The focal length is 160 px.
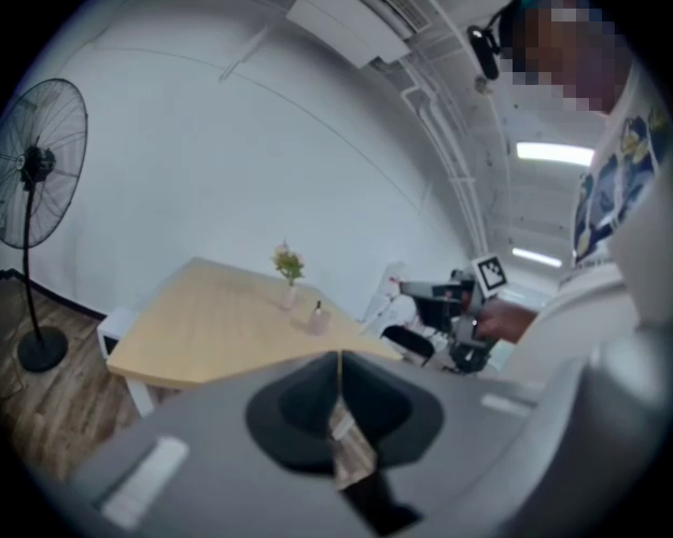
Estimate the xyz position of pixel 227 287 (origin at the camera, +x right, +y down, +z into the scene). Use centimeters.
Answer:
(-53.5, 9.2, 70.9)

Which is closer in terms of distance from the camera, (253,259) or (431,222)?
(253,259)

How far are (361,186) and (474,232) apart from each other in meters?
3.33

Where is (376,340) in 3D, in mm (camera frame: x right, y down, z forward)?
(209, 376, 795)

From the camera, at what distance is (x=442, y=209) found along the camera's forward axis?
2626 mm

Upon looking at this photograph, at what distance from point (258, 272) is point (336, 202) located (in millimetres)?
912

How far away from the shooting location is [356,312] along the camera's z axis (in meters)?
1.95

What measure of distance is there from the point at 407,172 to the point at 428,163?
2.246 feet

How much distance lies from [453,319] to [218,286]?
0.89 meters

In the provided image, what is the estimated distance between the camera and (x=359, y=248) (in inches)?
67.69

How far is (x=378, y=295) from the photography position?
200.9 centimetres

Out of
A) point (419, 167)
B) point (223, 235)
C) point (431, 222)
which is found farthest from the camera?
point (431, 222)

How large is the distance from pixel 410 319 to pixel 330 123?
3.27 meters

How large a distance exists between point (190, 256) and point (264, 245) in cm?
54.2

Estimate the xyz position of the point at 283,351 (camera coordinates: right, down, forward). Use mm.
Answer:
(-163, 255, 456)

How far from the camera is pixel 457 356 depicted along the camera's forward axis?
6.159 feet

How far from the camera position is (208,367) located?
0.27m

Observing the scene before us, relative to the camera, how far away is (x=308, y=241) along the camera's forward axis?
1.38 metres

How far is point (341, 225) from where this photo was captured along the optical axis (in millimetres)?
1524

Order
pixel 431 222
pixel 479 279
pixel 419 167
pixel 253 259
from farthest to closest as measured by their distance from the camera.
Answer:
pixel 431 222 > pixel 419 167 > pixel 253 259 > pixel 479 279

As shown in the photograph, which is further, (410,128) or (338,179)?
(410,128)

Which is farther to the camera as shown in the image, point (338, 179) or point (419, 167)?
point (419, 167)

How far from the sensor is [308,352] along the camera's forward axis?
50.1cm
